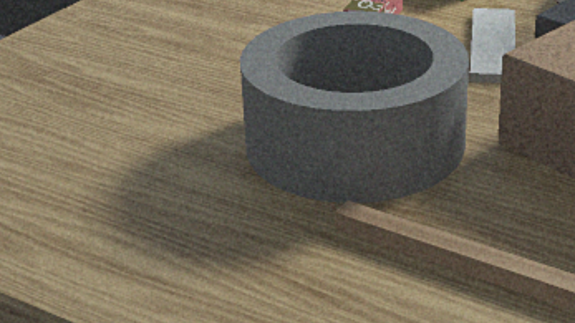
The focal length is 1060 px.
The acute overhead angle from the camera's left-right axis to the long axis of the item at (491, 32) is 80 deg.
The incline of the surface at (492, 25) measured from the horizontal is 0 deg.
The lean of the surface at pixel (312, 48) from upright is 0 deg.
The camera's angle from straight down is 59 deg.
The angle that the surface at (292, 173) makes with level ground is 90 deg.
